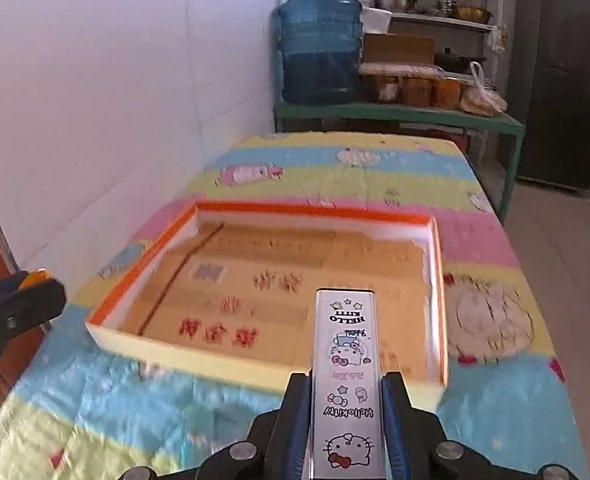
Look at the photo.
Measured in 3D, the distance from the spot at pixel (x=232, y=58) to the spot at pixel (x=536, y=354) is thirty-two inches.
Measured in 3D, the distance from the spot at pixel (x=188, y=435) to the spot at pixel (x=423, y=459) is eight inches.
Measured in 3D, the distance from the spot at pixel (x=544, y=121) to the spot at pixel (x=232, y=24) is seventy-one inches.
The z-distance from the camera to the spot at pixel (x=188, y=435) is eight inches.
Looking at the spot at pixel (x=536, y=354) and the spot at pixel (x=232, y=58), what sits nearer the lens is the spot at pixel (x=536, y=354).
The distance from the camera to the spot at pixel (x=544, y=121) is sixty-three inches.
